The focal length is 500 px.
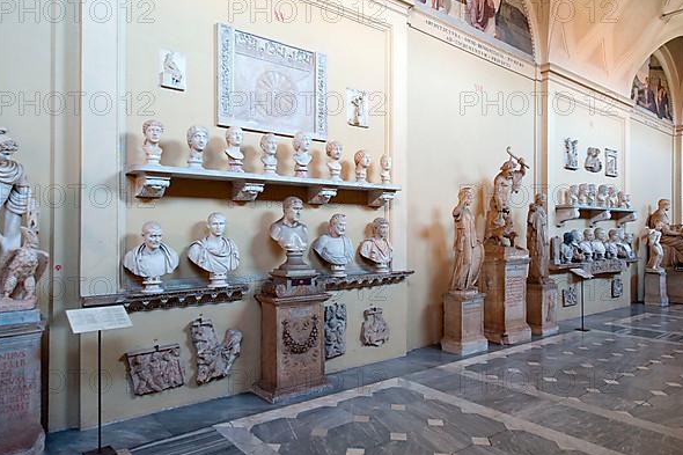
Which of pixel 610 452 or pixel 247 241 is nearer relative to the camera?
pixel 610 452

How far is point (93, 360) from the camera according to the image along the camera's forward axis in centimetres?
427

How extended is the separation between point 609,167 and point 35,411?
11.7 meters

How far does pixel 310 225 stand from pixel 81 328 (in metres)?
2.83

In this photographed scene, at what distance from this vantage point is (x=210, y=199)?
16.6 feet

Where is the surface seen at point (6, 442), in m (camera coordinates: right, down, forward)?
(-2.38, 1.53, 3.52)

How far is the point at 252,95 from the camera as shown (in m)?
5.30

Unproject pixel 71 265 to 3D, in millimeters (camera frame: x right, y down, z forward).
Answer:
(-2334, 330, 4292)

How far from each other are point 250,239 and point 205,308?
88 cm

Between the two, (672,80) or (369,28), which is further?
(672,80)

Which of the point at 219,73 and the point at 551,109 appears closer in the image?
the point at 219,73

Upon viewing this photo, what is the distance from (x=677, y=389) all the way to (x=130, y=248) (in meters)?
5.78

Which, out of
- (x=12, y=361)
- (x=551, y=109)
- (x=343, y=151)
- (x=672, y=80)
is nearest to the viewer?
(x=12, y=361)

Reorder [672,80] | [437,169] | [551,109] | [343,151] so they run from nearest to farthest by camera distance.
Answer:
[343,151] → [437,169] → [551,109] → [672,80]

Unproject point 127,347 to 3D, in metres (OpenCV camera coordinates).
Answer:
(-1.93, 1.09, 4.48)

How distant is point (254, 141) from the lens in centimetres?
534

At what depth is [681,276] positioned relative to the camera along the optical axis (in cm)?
1184

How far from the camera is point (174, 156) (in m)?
4.82

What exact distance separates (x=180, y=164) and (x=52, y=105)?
1.15 meters

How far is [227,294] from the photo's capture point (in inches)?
194

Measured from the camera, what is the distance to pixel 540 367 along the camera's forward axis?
608 centimetres

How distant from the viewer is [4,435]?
352 cm

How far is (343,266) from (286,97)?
2042 mm
